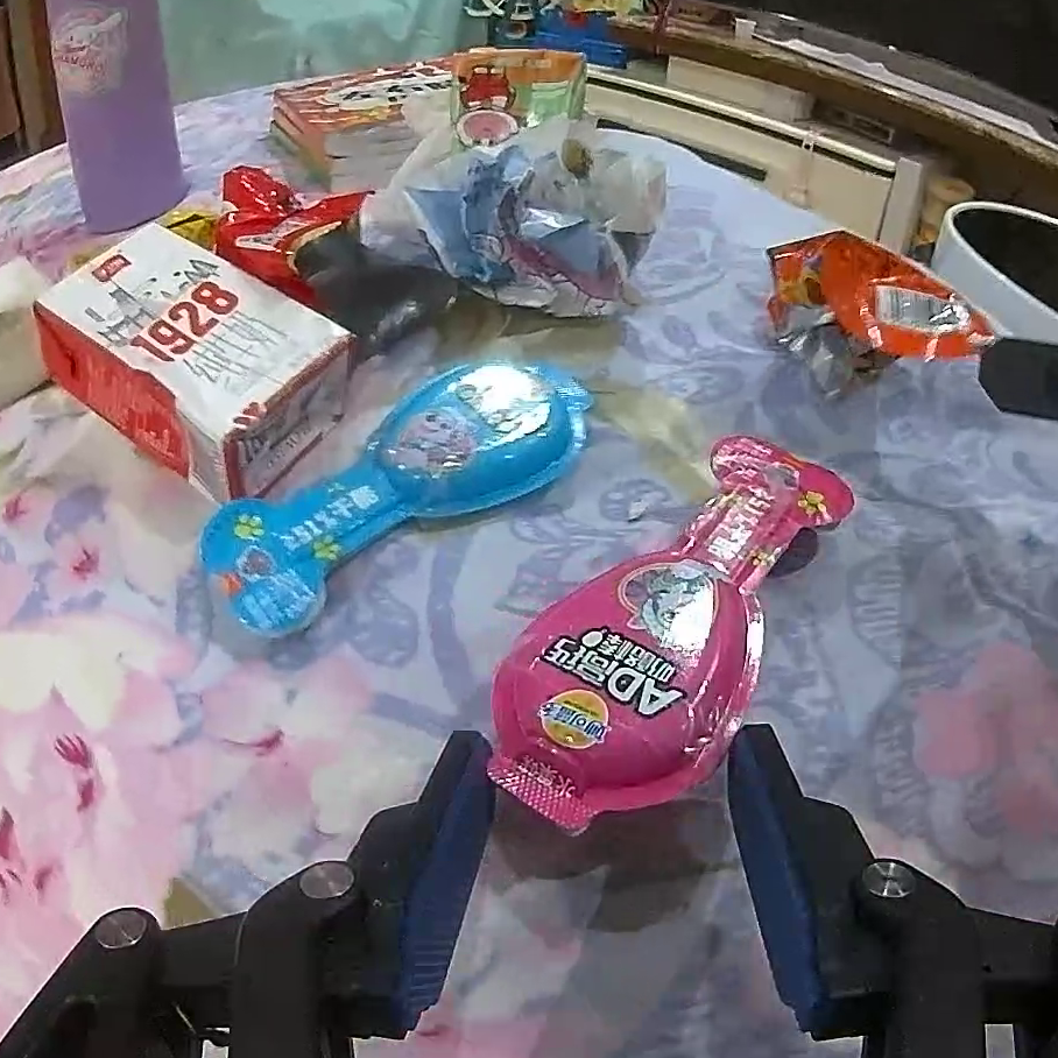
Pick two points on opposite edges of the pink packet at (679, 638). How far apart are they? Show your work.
Real size ≈ 3.4 cm
Endpoints: (588, 581), (754, 685)
Apparent size = √((754 − 588)² + (685 − 581)²) = 196 px
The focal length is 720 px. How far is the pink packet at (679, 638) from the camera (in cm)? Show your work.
Distance from the camera = focal length × real size / apparent size = 720 × 3.4 / 196 = 12.5 cm
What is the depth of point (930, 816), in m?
0.130
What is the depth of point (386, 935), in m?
0.071
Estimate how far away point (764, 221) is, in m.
0.310
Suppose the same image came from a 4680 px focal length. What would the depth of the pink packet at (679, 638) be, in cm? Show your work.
Distance from the camera = focal length × real size / apparent size = 4680 × 3.4 / 196 = 81.2 cm
